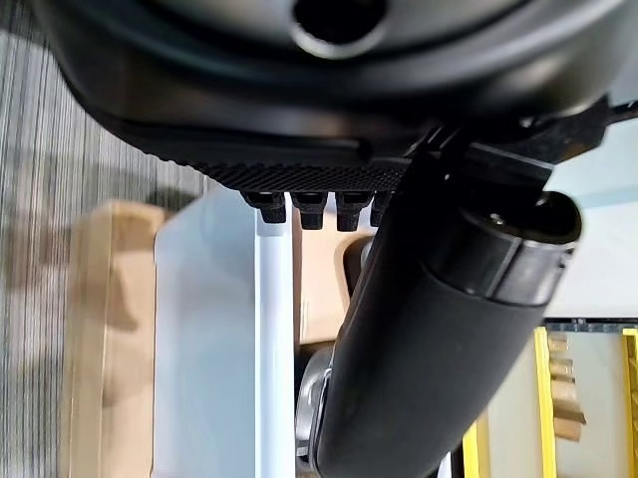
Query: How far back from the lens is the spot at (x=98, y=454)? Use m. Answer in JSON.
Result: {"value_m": 0.373}
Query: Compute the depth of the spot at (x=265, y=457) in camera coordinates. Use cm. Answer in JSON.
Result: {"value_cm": 22.5}
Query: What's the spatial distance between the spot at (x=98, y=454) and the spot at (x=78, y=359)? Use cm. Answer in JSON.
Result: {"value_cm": 12.1}
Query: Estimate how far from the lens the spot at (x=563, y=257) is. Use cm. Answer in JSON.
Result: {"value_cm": 5.1}
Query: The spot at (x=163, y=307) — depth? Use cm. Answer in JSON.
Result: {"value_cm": 40.6}
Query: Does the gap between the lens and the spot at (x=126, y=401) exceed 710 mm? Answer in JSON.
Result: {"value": false}
